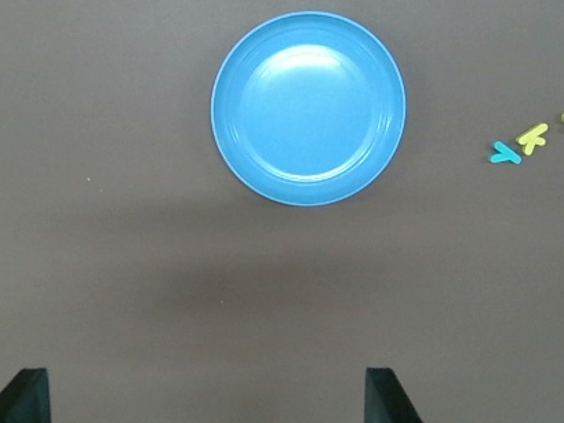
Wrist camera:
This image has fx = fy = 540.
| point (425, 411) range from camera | 65.4 centimetres |
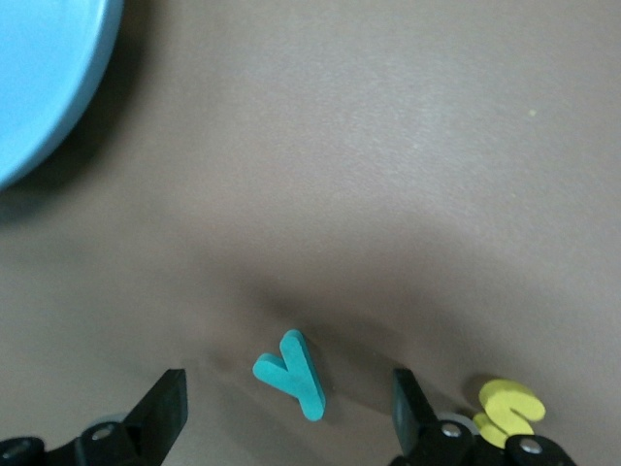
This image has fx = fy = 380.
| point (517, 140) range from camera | 13.0 centimetres |
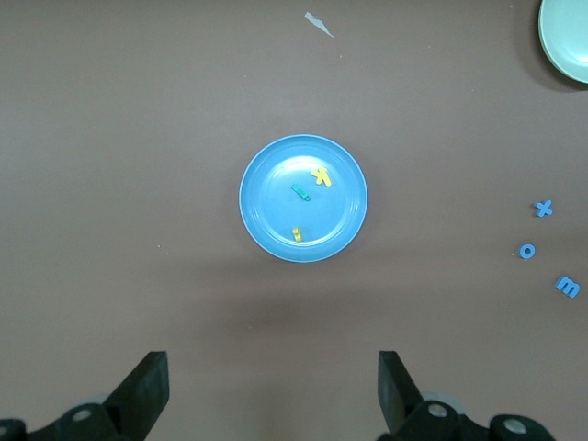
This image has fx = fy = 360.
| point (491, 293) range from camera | 59.7 centimetres |
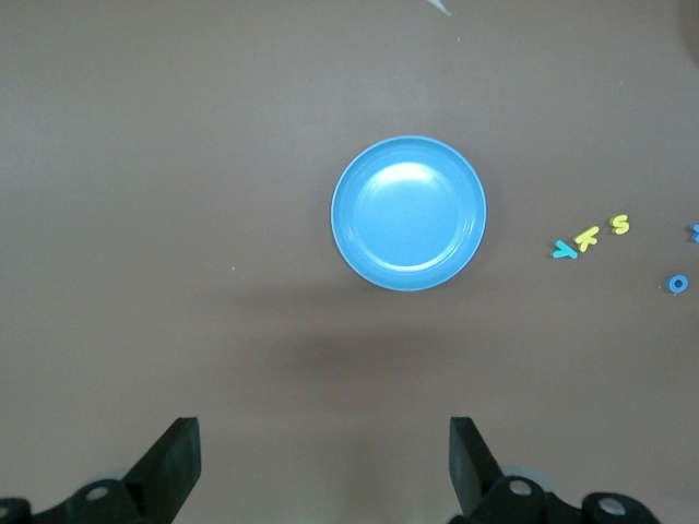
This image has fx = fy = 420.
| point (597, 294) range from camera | 57.7 centimetres |
